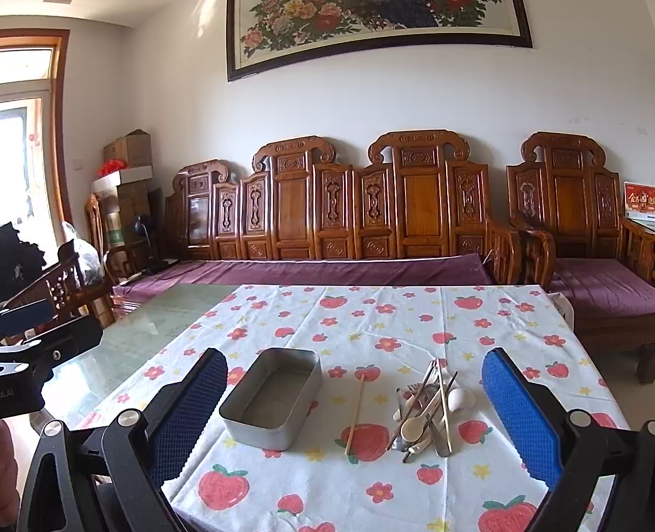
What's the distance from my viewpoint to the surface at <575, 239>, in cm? 121.7 cm
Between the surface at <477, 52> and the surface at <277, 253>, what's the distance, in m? 1.597 m
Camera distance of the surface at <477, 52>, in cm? 121.6 cm
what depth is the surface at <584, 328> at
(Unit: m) 0.794 m
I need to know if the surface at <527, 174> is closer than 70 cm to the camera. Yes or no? no
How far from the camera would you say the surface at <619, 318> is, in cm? 73.3 cm
